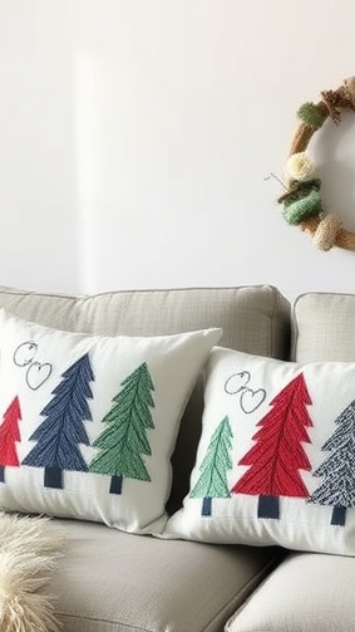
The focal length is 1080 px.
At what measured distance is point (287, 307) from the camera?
7.29ft

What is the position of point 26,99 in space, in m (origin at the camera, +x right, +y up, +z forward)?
(-0.38, 0.53, 2.75)

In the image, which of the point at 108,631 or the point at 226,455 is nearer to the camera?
the point at 108,631

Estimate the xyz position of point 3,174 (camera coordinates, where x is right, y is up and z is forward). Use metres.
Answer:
(-0.44, 0.36, 2.79)

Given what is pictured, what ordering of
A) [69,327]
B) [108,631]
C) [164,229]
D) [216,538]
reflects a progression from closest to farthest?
[108,631]
[216,538]
[69,327]
[164,229]

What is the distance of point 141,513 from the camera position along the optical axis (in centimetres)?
188

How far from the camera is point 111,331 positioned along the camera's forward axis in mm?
2183

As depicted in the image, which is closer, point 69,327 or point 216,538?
point 216,538

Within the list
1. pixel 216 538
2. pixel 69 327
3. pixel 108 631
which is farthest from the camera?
pixel 69 327

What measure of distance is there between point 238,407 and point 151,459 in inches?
7.2

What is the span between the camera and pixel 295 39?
8.18ft

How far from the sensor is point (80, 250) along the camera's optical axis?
8.97 ft

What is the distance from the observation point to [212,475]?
6.01 feet

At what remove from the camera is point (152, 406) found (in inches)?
75.7

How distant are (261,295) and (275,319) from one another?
0.05 meters

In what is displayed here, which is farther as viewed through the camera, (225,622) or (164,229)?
(164,229)

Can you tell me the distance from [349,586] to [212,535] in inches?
12.1

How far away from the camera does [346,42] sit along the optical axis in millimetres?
2450

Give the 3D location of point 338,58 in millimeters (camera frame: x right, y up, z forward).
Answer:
(356, 567, 2461)

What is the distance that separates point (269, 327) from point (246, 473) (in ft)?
1.36

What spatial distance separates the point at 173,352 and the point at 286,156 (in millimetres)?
735

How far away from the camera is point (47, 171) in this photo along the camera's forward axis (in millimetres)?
2748

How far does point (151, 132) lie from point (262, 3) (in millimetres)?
388
